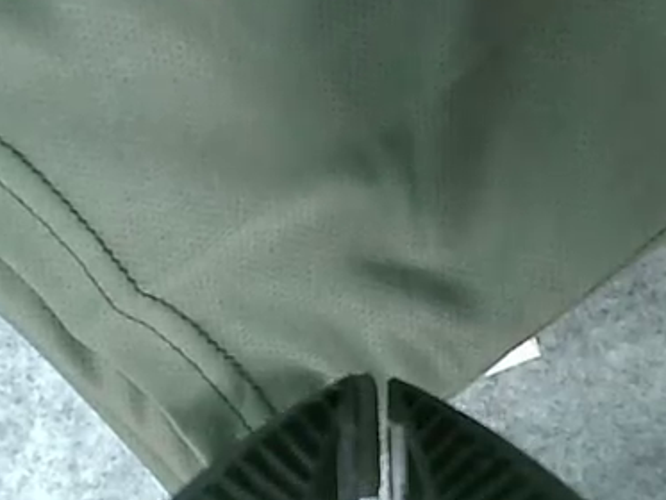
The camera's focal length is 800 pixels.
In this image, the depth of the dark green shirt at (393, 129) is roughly 16.1 centimeters.
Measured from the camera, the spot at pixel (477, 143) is 15.9 centimeters away.
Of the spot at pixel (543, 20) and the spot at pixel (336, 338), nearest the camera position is the spot at pixel (543, 20).
